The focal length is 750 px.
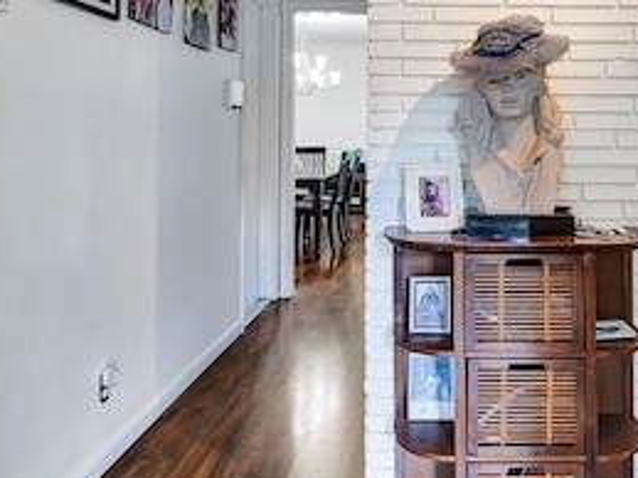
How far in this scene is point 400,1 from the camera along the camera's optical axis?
85.0 inches

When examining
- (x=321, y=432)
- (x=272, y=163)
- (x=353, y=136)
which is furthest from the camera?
(x=353, y=136)

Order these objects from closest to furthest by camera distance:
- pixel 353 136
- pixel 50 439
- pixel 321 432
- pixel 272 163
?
pixel 50 439 < pixel 321 432 < pixel 272 163 < pixel 353 136

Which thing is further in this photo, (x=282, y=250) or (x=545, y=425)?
(x=282, y=250)

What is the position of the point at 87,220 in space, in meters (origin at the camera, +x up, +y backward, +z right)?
(0.08, -2.65, -0.75)

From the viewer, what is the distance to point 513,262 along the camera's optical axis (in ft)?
6.18

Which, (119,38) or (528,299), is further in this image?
(119,38)

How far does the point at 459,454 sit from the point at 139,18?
2.01m

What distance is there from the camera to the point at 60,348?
2.56 meters

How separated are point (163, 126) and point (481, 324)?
1.87m

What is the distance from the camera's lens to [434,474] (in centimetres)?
231

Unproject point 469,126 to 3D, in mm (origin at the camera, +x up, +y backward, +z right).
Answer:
(319, -2066, 429)

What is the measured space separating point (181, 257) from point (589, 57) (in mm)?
2131

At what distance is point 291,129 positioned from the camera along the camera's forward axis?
5384 millimetres

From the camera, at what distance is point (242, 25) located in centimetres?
452

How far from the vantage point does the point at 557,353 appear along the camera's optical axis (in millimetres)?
1888

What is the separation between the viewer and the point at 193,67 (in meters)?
3.65

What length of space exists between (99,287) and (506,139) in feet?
5.05

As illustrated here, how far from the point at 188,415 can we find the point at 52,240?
4.20ft

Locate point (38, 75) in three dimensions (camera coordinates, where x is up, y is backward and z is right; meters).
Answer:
(0.49, -2.30, -0.80)

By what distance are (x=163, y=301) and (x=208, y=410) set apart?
20.4 inches

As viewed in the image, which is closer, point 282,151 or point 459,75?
point 459,75

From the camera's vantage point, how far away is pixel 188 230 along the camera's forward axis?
3650 mm
